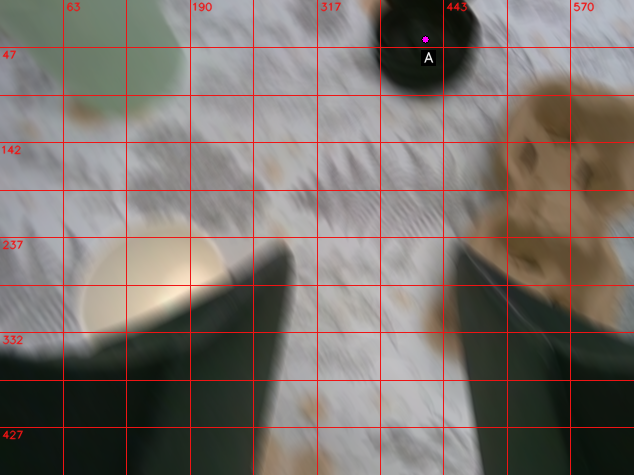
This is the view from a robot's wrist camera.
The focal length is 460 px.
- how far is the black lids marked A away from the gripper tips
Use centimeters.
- about 30.8 centimetres
